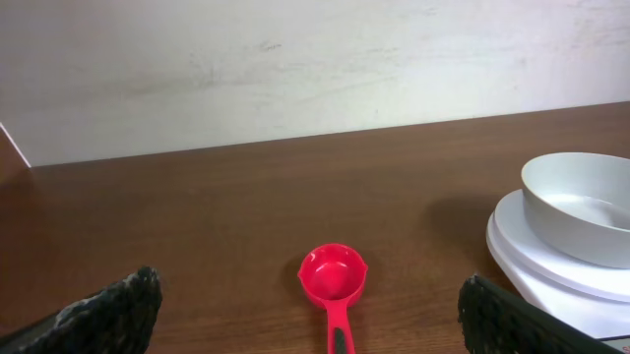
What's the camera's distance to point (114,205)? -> 47.6 cm.
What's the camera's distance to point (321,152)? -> 56.0 cm.
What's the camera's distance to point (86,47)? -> 53.4 cm.
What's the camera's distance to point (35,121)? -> 59.3 cm.
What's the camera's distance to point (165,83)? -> 56.8 cm.
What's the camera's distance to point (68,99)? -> 57.5 cm.
